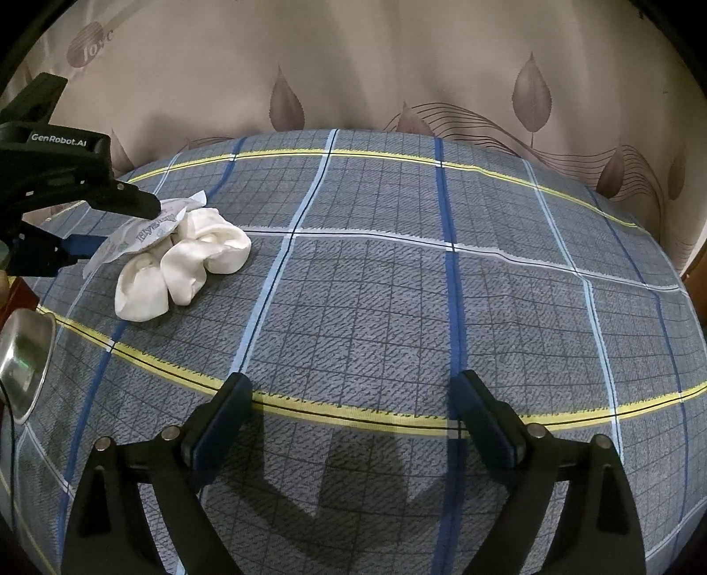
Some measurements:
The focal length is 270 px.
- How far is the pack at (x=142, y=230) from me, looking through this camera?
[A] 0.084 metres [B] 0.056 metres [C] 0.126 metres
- [C] 0.126 metres
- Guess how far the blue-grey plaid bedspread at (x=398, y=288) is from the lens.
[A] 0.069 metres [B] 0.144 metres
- [B] 0.144 metres
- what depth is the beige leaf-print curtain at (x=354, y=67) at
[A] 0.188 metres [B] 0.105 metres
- [A] 0.188 metres
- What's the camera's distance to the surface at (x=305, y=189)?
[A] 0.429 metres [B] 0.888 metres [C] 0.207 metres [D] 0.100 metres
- [C] 0.207 metres
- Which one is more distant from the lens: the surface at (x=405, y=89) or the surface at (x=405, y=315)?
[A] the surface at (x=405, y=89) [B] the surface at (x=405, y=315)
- [A] the surface at (x=405, y=89)
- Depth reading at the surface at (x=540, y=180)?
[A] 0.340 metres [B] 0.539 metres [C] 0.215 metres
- [C] 0.215 metres
